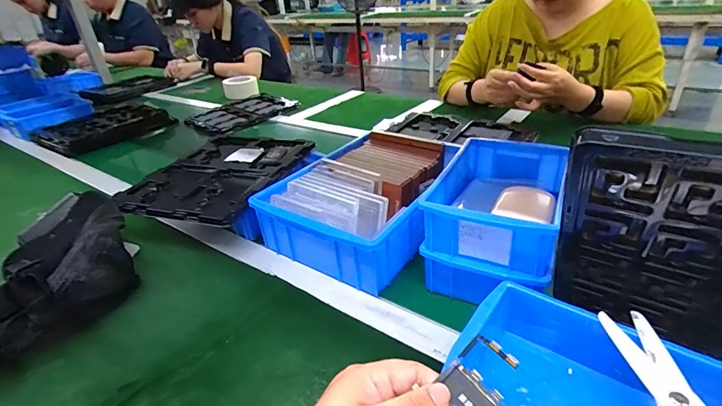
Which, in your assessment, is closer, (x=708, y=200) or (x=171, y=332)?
(x=708, y=200)

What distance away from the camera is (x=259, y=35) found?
6.238 feet

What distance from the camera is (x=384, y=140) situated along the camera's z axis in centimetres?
69.0

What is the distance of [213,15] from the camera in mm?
1906

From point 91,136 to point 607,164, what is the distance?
47.15 inches

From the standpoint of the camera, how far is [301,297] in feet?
1.505

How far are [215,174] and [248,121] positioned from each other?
51.5cm

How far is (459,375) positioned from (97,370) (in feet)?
1.198

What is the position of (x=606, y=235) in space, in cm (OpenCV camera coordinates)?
(19.4, 2.5, 30.8)

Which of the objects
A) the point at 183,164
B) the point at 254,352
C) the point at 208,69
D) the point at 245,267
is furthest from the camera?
the point at 208,69

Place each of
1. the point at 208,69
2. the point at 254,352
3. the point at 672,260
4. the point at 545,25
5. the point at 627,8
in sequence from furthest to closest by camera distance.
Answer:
the point at 208,69 → the point at 545,25 → the point at 627,8 → the point at 254,352 → the point at 672,260

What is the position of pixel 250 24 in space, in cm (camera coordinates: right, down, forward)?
(-52.7, -84.9, 185.1)

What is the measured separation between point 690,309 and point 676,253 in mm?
73

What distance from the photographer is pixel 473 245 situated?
39.7cm

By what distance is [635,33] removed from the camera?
87.2 cm

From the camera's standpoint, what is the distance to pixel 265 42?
6.420ft

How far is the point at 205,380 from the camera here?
1.223 feet

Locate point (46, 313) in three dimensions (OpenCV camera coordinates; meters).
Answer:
(-0.357, 0.125, 0.442)

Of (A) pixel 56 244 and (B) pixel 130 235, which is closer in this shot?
(A) pixel 56 244

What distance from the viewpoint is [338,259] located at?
461 millimetres

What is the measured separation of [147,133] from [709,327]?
1.289m

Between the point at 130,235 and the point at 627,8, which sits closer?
the point at 130,235

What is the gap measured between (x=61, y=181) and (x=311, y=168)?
0.671 m
